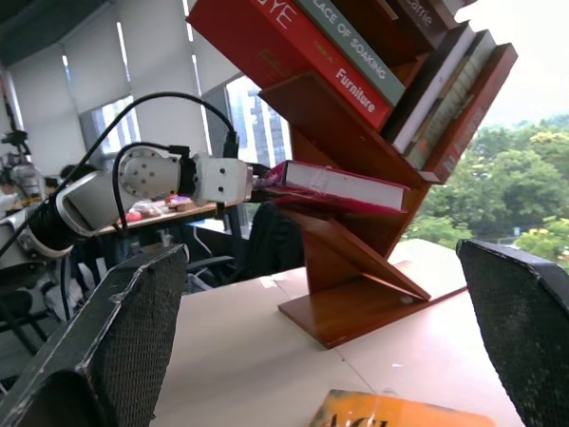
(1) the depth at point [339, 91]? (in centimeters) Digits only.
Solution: 38
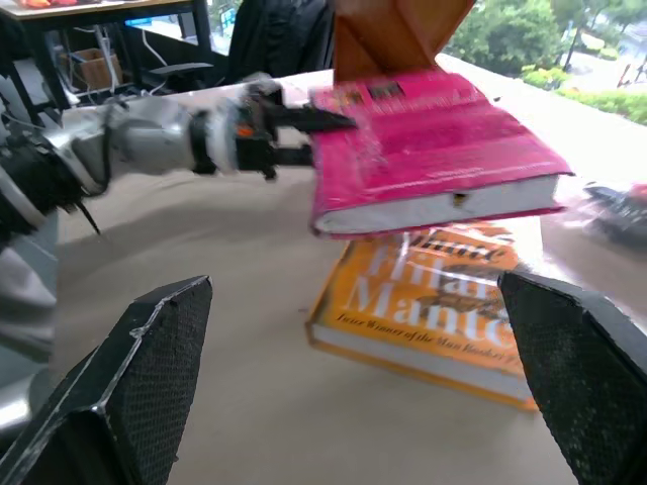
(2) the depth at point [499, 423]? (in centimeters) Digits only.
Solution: 23
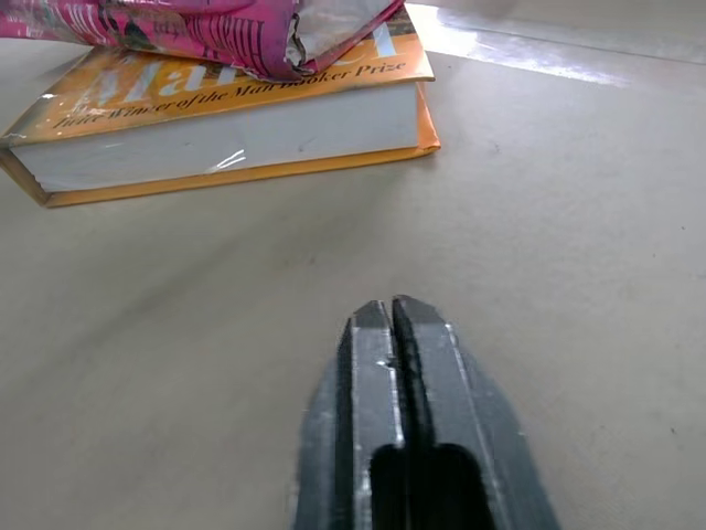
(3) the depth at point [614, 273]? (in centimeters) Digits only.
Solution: 11
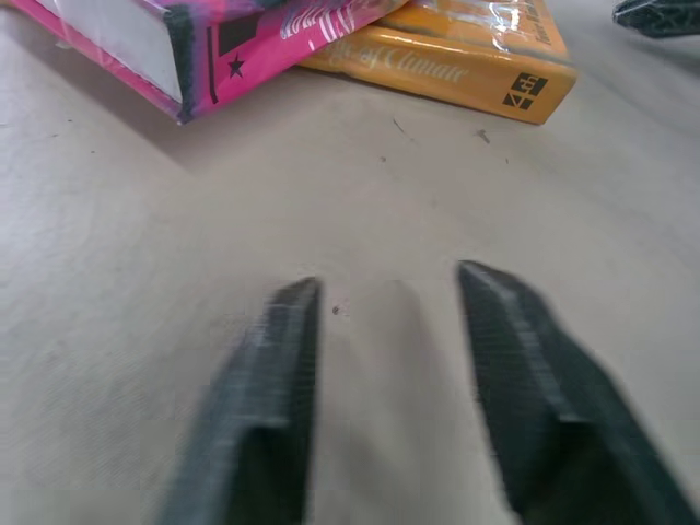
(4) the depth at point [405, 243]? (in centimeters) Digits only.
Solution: 13
